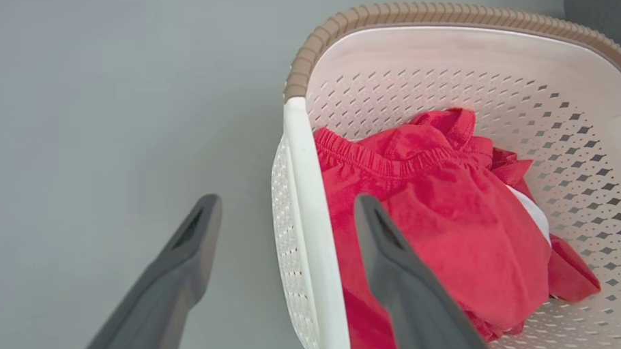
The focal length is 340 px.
depth of pixel <136, 326>:
0.063 m
depth of pixel <243, 90>:
0.287 m
depth of pixel <405, 266>:
0.079 m
depth of pixel <401, 33>:
0.208 m
depth of pixel <553, 230>:
0.284 m
depth of pixel <556, 73>:
0.255 m
